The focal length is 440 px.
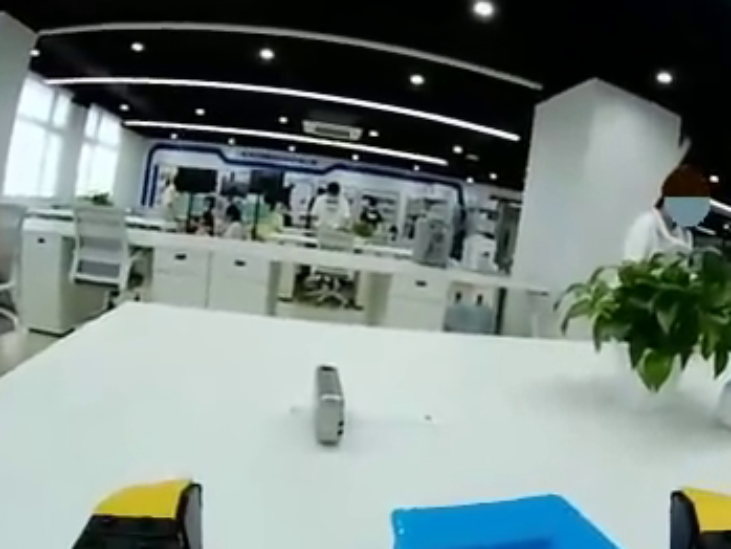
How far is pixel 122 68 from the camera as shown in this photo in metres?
4.174

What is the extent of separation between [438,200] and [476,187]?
1.667 feet

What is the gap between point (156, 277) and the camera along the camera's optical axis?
2.581 metres

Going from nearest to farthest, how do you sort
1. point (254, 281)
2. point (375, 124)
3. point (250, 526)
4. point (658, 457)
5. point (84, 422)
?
point (250, 526), point (84, 422), point (658, 457), point (254, 281), point (375, 124)

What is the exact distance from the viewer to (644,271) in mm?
710

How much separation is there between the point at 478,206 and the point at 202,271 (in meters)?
3.717

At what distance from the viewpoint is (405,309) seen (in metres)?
2.840

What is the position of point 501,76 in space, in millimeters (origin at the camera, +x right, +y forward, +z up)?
(1157, 3528, 1782)

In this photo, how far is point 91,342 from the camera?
73.0cm

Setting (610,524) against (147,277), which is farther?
(147,277)

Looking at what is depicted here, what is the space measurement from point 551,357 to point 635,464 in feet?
1.914

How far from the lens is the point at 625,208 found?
2798 mm

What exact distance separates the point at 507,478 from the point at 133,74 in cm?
548.4

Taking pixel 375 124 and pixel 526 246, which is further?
pixel 375 124

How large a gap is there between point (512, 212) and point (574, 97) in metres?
2.067

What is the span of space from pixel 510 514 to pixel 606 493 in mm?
191

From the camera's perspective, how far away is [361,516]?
389 mm

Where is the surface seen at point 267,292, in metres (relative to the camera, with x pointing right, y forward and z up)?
(-0.609, 2.681, -0.108)

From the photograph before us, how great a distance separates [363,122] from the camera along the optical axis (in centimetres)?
538.4

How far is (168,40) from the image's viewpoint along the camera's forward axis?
3.595m

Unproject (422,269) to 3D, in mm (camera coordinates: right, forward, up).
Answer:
(369, 2868, 33)

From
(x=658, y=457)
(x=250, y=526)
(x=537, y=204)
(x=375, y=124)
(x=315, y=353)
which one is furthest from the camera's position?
(x=375, y=124)

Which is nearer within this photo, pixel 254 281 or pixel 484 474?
pixel 484 474
